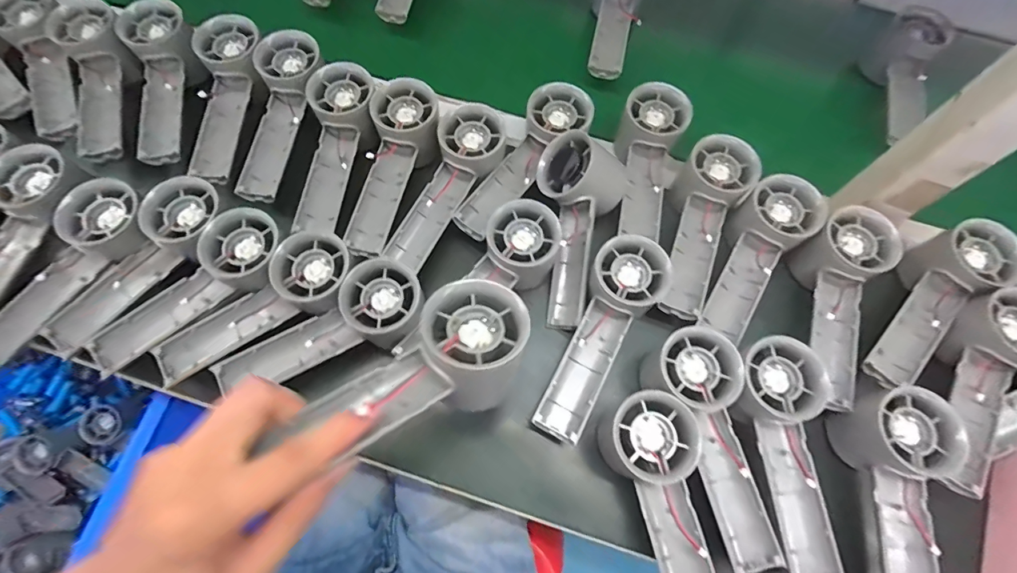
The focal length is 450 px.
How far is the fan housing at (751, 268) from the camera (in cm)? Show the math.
Opposite edges: (806, 181), (702, 325)
Real span ≈ 14.7 cm
Span in pixels = √((806 - 702)² + (325 - 181)²) = 178 px
Distance from the camera = focal length × real span / span in pixels = 450 × 14.7 / 178 = 37.2 cm
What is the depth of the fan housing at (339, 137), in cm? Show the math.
Opposite edges: (346, 62), (329, 233)
Real span ≈ 14.9 cm
Span in pixels = √((346 - 329)² + (233 - 62)²) = 172 px
Distance from the camera = focal length × real span / span in pixels = 450 × 14.9 / 172 = 39.0 cm
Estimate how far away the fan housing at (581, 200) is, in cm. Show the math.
Opposite edges: (607, 149), (547, 323)
Real span ≈ 15.2 cm
Span in pixels = √((607 - 547)² + (323 - 149)²) = 184 px
Distance from the camera = focal length × real span / span in pixels = 450 × 15.2 / 184 = 37.2 cm
